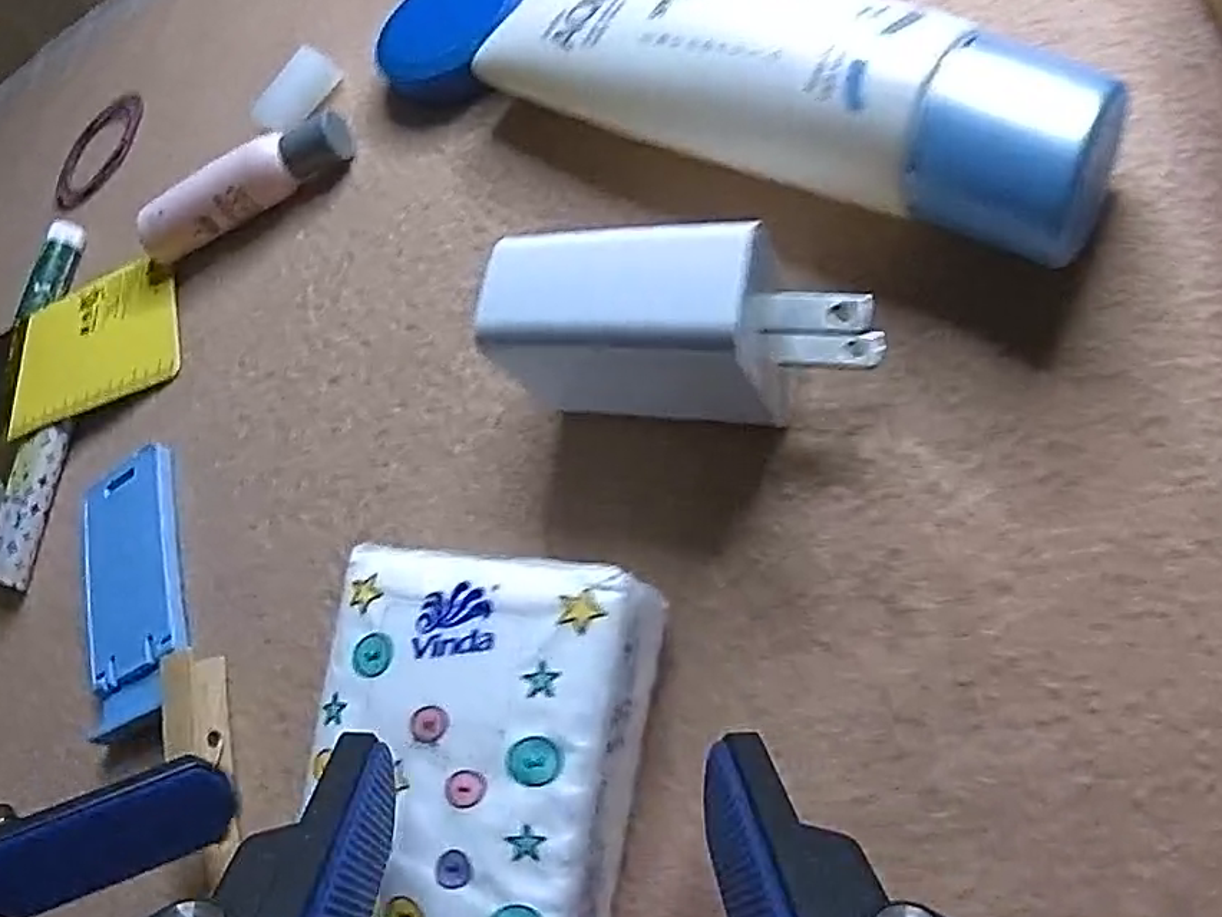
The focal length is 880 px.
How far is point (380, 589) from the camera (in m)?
0.146
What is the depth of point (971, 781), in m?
0.119
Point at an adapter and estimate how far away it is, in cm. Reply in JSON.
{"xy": [624, 319], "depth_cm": 13.1}
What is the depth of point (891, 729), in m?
0.128
